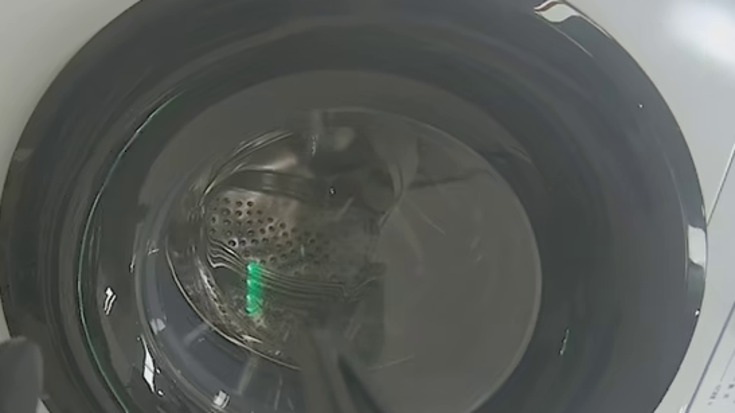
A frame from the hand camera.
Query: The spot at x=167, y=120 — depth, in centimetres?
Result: The depth is 40.6 centimetres.
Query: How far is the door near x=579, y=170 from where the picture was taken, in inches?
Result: Roughly 17.0 inches from the viewpoint.
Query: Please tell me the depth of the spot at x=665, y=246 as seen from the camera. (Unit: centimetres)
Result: I'd estimate 44.4 centimetres.
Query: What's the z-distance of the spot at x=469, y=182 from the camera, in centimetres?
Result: The depth is 47.6 centimetres.
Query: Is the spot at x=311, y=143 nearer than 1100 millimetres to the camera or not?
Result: Yes.
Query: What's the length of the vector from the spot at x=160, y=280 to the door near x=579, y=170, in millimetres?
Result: Approximately 297 millimetres.
